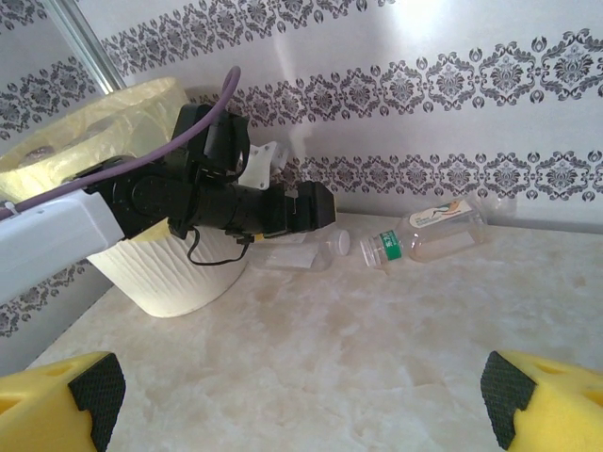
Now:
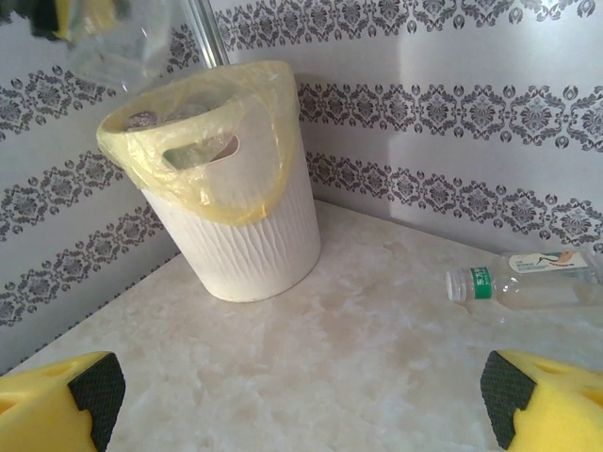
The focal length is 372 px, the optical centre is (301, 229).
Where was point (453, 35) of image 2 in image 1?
[317, 28]
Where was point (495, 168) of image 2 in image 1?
[383, 140]
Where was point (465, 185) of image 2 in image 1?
[365, 162]
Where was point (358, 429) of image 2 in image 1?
[302, 401]
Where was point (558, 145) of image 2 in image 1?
[426, 110]
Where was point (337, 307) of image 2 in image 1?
[271, 298]
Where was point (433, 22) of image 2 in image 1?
[298, 19]
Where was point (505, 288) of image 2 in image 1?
[412, 245]
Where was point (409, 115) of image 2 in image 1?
[300, 107]
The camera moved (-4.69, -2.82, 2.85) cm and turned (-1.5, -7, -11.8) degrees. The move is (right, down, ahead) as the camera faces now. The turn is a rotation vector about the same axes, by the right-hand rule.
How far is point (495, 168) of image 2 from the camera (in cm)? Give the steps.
In image 1: (383, 140)
Lens distortion: small
With the camera's turn undone = (383, 140) rotated by (1.5, 7, 11.8) degrees = (451, 150)
Parallax in x = 451 − 495 = -44 px
Pixels from centre = 451 − 301 = 150 px
Depth = (focal length × move right − pixels from centre × move ahead) ÷ parallax = (372 × (-4.69) − 150 × 2.85) ÷ (-44) = (-1744.68 − 427.5) ÷ (-44) = -2172.18 ÷ (-44) = 49.4 cm
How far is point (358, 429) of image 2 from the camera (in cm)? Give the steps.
In image 1: (302, 401)
Lens distortion: small
With the camera's turn undone = (302, 401) rotated by (1.5, 7, 11.8) degrees = (313, 391)
Parallax in x = 313 − 358 = -45 px
Pixels from centre = 313 − 301 = 12 px
Depth = (focal length × move right − pixels from centre × move ahead) ÷ parallax = (372 × (-4.69) − 12 × 2.85) ÷ (-45) = (-1744.68 − 34.2) ÷ (-45) = -1778.88 ÷ (-45) = 39.5 cm
